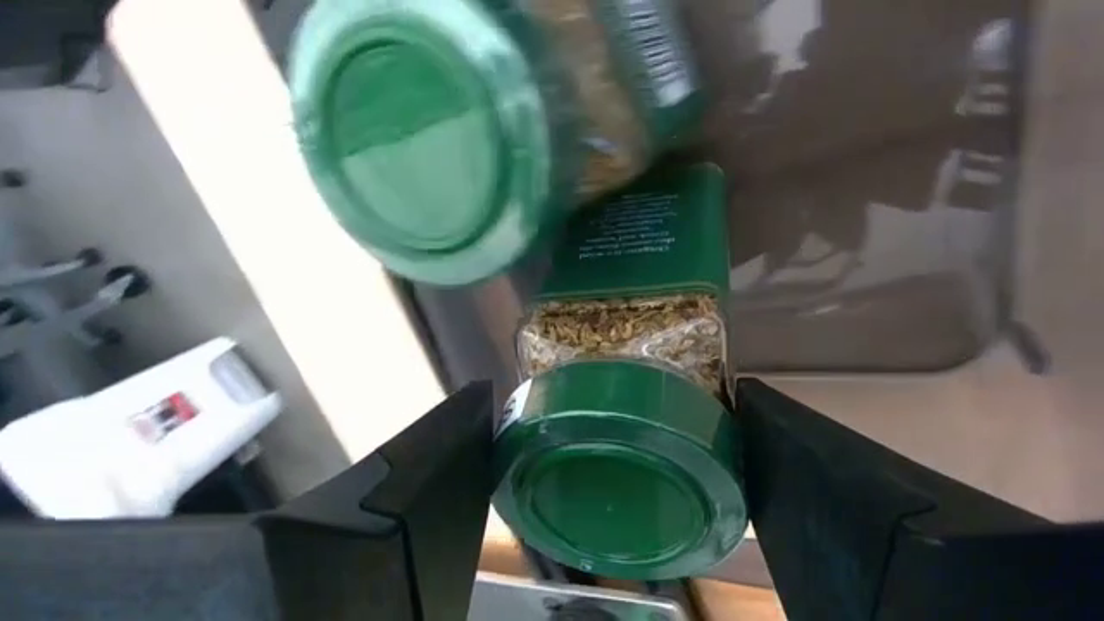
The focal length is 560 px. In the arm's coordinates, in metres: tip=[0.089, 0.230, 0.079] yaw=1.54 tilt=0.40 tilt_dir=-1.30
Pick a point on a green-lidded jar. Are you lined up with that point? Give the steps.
Green-lidded jar: at (621, 451)
Where the gripper would land: (608, 413)
Gap right in the picture: about 0.009 m
Gap up in the picture: about 0.011 m (measured parallel to the ground, though from here the point appears below the landing spot)
Picture right, in the arm's axes = (cos(yaw), sin(yaw)) = (cos(1.54), sin(1.54)) = (0.031, 1.000)
Picture up, in the arm's axes = (-sin(yaw), cos(yaw)) = (-1.000, 0.031)
Move = gap right * picture right + gap up * picture up = 0.009 * (0.031, 1.000) + 0.011 * (-1.000, 0.031) = (-0.011, 0.009) m
New position = tip + move = (0.089, 0.230) + (-0.011, 0.009) = (0.078, 0.239) m
Distance to move = sqrt((-0.011)^2 + 0.009^2) = 0.014 m
Lined up (within 0.02 m)? 0.014 < 0.02, so yes
